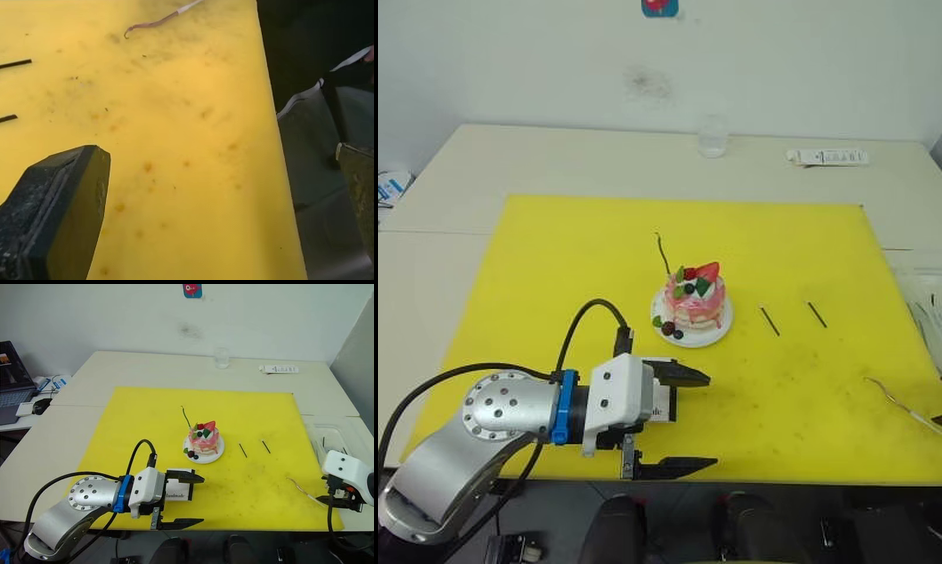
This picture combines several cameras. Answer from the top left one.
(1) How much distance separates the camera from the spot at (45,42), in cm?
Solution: 32.4 cm.
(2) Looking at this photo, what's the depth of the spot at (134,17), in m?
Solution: 0.342 m.
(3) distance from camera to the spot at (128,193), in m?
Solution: 0.206 m.
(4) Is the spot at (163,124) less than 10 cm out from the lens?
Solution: No.
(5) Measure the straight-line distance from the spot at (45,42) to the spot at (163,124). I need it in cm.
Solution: 16.2 cm.
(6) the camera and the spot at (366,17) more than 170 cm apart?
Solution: No.
